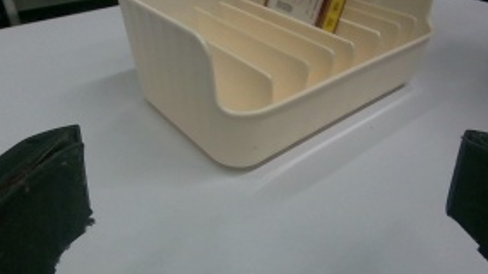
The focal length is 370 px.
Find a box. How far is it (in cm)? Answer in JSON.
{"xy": [252, 77], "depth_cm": 22.5}
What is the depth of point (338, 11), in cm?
28.7
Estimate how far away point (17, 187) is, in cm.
6.5
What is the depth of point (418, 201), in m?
0.225
